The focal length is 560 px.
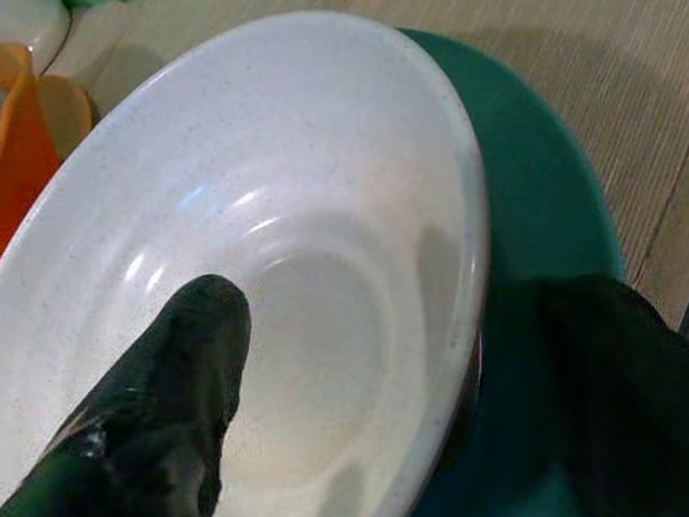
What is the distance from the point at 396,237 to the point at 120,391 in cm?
8.6

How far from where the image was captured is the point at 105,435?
62mm

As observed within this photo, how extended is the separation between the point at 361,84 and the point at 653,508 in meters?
0.10

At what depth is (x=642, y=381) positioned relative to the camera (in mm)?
67

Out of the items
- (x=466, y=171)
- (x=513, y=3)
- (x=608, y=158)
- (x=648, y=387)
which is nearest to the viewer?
(x=648, y=387)

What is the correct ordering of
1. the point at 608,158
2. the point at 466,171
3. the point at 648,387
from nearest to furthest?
the point at 648,387 → the point at 466,171 → the point at 608,158

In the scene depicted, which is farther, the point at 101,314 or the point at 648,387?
the point at 101,314

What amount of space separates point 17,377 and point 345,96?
0.13 meters

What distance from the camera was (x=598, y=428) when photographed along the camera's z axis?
74 mm

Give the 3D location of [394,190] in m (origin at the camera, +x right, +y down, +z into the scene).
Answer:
(0.012, -0.017, 0.138)

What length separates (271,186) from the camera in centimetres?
17.1

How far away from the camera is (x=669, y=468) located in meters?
0.06

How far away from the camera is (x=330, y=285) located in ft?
0.50

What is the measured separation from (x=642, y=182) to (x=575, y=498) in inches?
3.03

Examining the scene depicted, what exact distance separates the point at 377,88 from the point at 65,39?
411 mm

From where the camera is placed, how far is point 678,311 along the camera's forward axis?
113 millimetres

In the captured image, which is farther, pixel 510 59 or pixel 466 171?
pixel 510 59

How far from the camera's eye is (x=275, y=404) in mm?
148

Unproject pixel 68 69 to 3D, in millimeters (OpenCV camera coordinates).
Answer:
(-199, -137, 401)

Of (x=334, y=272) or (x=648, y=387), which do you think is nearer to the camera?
(x=648, y=387)

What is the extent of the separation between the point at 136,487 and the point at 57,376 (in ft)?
0.42

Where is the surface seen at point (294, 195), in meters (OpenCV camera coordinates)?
(-0.015, -0.019, 0.167)

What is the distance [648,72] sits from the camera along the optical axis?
0.14 metres
